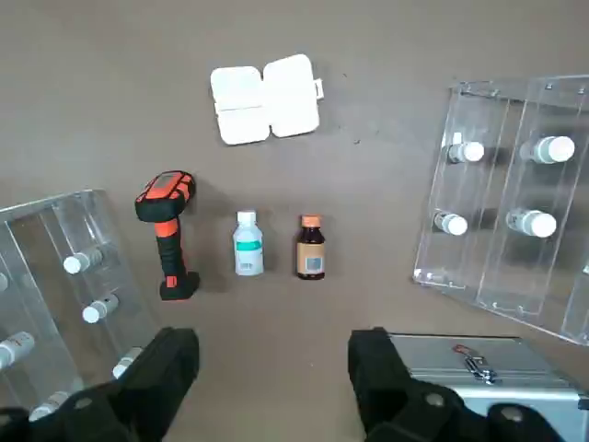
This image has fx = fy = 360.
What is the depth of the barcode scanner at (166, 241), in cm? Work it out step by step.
Physical span ≈ 19.6 cm
Edges: (164, 172), (169, 299)
Span in the image = √((169 - 164)² + (299 - 172)²) = 127 px
Depth = focal length · physical span / span in the image = 360 · 19.6 / 127 = 55.6 cm
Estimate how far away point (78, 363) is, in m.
0.64
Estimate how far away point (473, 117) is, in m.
0.54
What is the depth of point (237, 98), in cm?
52.9
